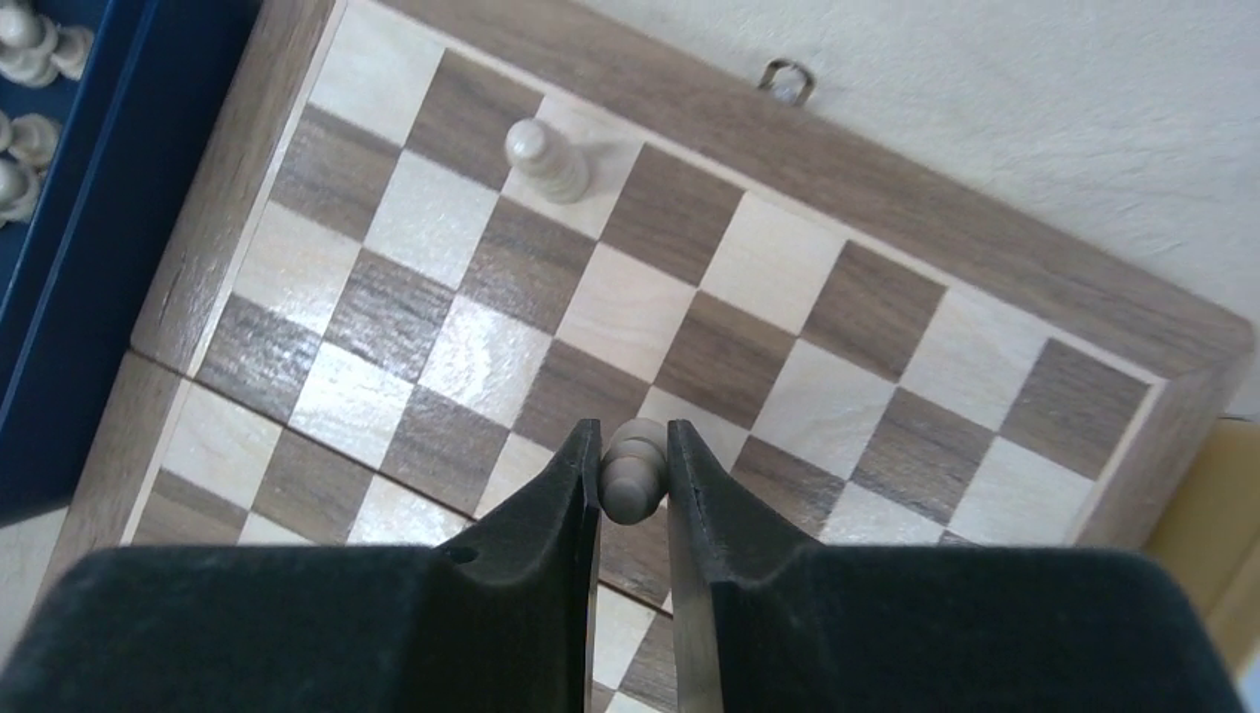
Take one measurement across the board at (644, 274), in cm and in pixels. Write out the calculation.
Real span ≈ 27.3 cm
Edges: (155, 287), (1121, 262)
Span in the image = √((1121 - 155)² + (287 - 262)²) = 966 px
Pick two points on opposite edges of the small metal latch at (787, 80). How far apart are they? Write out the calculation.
Real span ≈ 1.5 cm
Edges: (765, 69), (812, 93)
Span in the image = √((812 - 765)² + (93 - 69)²) = 53 px
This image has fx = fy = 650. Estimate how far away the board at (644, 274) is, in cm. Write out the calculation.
Depth = focal length × real span / span in the image = 650 × 27.3 / 966 = 18.4 cm
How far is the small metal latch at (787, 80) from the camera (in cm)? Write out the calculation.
Depth = focal length × real span / span in the image = 650 × 1.5 / 53 = 18.4 cm
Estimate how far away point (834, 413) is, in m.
0.18
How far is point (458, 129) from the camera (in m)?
0.18
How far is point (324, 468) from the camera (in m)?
0.19
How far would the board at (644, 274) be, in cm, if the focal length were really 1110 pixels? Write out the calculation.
Depth = focal length × real span / span in the image = 1110 × 27.3 / 966 = 31.4 cm
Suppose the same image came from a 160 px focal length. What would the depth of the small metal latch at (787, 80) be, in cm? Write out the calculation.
Depth = focal length × real span / span in the image = 160 × 1.5 / 53 = 4.5 cm
